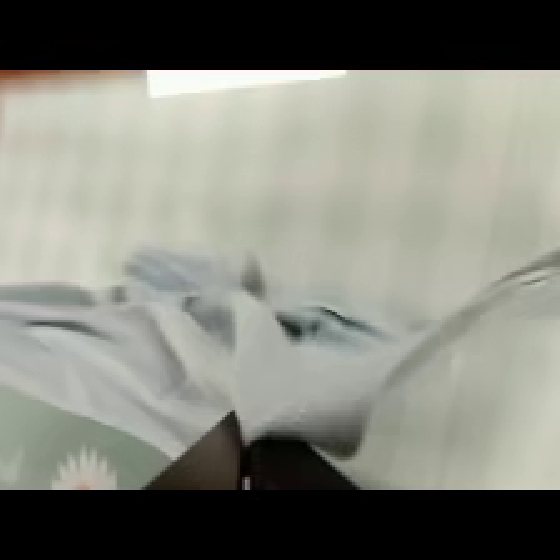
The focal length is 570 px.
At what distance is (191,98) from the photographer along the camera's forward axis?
0.702 metres

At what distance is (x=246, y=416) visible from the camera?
187 mm

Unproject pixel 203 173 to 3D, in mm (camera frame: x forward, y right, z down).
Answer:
(668, -46, -162)

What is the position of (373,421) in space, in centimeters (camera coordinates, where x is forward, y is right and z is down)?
(52.5, 12.0, 10.0)

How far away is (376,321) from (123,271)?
1.069 ft

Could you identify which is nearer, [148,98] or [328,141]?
[328,141]

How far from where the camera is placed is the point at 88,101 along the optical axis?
812mm

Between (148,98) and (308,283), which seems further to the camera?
(148,98)

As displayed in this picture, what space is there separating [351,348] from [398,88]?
0.826 ft

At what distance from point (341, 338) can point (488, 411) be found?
0.140 meters

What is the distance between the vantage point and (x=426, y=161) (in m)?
0.526

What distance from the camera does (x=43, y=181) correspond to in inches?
32.82

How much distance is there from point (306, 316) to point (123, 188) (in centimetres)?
32.2

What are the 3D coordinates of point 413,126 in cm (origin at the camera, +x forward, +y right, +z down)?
(53.6, 15.9, -17.4)

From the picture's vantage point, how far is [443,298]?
0.505 meters

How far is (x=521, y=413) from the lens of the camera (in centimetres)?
46.7

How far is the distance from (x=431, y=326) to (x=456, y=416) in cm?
8.0

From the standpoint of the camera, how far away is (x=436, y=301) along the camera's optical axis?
50.8cm

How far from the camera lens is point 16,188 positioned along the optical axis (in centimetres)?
86.7

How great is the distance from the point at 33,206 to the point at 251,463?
29.61 inches

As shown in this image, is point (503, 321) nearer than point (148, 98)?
Yes
